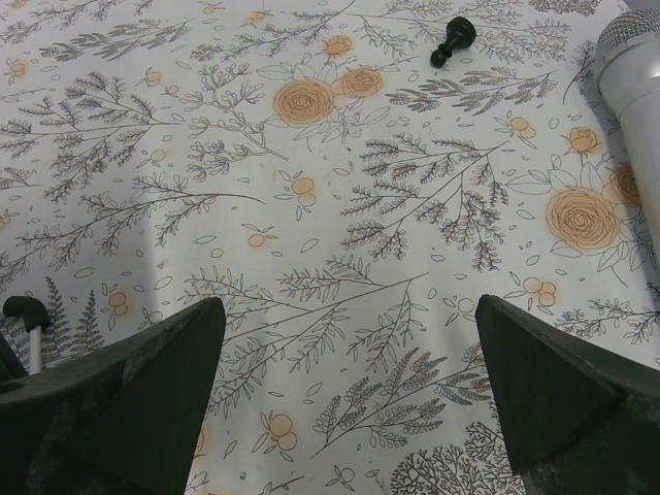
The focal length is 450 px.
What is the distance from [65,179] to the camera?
276mm

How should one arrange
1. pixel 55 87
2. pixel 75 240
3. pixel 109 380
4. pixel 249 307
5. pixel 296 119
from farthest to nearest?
pixel 55 87 > pixel 296 119 > pixel 75 240 > pixel 249 307 > pixel 109 380

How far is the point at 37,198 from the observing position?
0.890 feet

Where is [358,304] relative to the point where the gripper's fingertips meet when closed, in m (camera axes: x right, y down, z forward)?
(0.008, 0.009, 0.077)

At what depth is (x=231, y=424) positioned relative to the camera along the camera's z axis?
0.205 m

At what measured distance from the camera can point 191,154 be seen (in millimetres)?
278

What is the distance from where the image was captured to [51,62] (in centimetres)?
32.4

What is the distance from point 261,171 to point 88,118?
12.7 centimetres

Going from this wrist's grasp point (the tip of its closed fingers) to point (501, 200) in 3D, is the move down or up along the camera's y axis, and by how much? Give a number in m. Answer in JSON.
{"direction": "up", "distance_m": 0.046}

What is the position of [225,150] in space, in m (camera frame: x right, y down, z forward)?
(-0.064, -0.060, 0.277)

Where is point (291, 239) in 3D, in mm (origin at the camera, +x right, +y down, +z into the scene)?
(-21, -4, 246)

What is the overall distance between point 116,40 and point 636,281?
14.62 inches

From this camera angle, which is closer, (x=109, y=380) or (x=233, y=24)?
(x=109, y=380)

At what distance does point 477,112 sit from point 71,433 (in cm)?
27.0

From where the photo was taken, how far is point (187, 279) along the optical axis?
24.0cm

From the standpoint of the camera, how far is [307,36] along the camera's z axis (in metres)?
0.318

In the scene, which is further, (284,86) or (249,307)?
(284,86)

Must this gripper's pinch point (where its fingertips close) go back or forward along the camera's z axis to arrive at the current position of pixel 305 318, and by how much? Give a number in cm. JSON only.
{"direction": "forward", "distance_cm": 7.6}

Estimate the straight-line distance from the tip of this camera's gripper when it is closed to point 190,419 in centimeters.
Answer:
5.9

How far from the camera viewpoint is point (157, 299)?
0.236 meters

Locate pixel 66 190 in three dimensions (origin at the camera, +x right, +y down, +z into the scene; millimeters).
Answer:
(-157, -34, 272)

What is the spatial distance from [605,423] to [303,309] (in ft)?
0.548

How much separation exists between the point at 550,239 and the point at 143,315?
21.8 centimetres

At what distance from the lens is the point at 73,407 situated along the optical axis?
0.237 ft

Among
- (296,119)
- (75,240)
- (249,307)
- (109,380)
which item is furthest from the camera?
(296,119)
